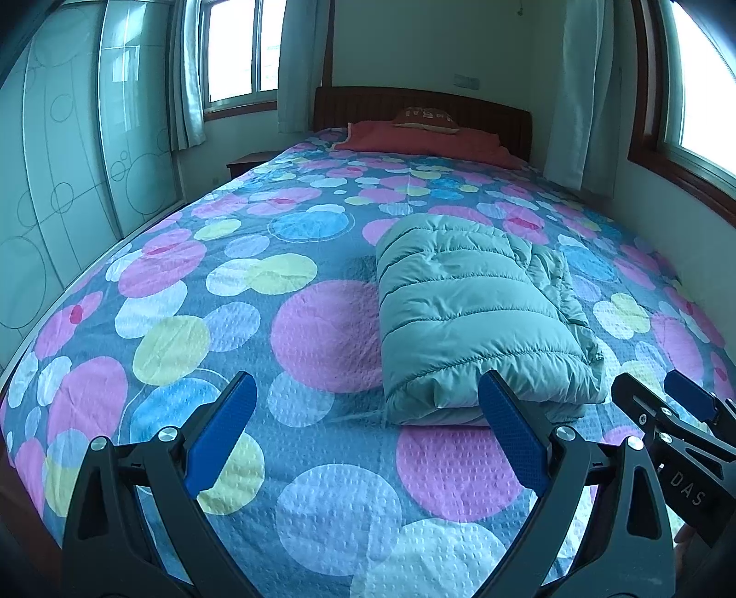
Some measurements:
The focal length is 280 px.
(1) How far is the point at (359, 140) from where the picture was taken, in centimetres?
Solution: 135.4
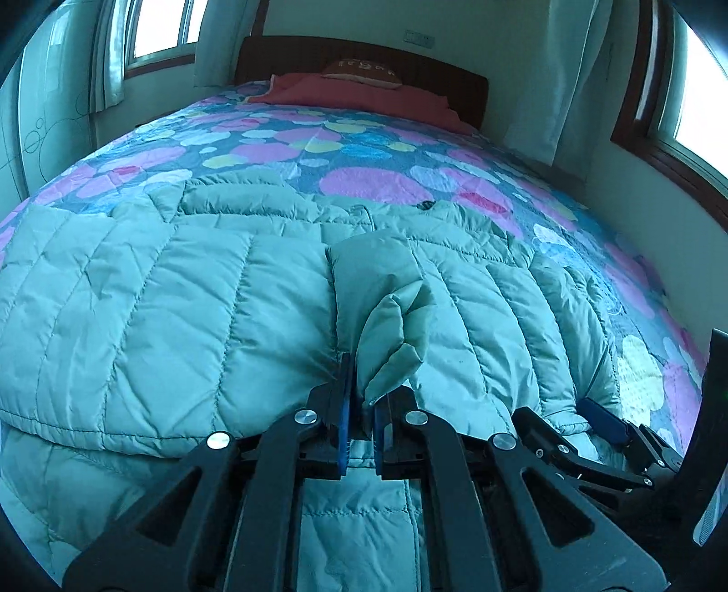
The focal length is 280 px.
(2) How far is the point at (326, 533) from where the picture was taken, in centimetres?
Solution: 7.6
